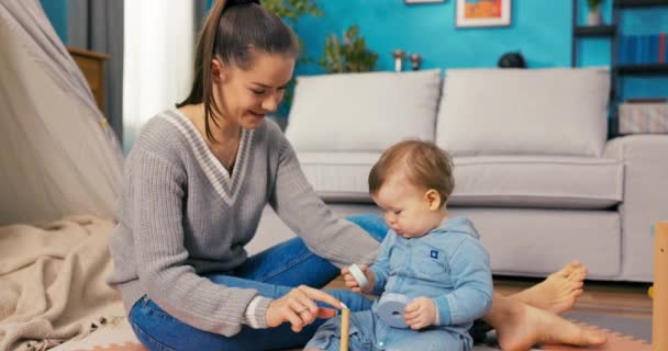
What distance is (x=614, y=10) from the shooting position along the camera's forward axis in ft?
13.4

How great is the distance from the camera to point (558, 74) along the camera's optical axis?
2.69m

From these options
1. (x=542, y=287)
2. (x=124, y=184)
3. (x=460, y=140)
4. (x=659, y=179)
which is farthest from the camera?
(x=460, y=140)

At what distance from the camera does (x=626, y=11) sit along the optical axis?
4172 millimetres

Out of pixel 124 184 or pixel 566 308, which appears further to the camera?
pixel 566 308

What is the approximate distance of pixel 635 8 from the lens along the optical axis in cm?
416

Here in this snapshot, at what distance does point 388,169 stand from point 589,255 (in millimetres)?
1220

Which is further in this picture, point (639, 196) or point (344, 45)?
point (344, 45)

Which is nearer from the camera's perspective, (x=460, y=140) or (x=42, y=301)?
(x=42, y=301)

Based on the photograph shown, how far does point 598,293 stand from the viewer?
2.17m

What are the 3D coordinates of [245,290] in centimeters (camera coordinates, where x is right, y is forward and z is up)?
(-15, 114, -19)

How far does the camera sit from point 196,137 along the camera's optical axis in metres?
1.25

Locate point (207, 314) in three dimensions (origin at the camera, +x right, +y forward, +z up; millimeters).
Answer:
(-207, 1136, -227)

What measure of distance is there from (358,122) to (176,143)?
159 cm

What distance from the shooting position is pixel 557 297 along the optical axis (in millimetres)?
1536

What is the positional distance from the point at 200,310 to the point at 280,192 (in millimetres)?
384

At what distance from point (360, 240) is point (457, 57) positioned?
318 cm

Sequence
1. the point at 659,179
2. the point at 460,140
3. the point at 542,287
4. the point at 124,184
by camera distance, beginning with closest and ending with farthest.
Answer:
the point at 124,184
the point at 542,287
the point at 659,179
the point at 460,140

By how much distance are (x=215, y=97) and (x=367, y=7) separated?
11.4 ft

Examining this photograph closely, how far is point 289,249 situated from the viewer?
4.91 ft

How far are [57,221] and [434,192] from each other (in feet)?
5.18

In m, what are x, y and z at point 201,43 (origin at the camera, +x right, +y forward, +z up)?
(-0.23, 1.22, 0.23)

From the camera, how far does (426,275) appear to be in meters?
1.21
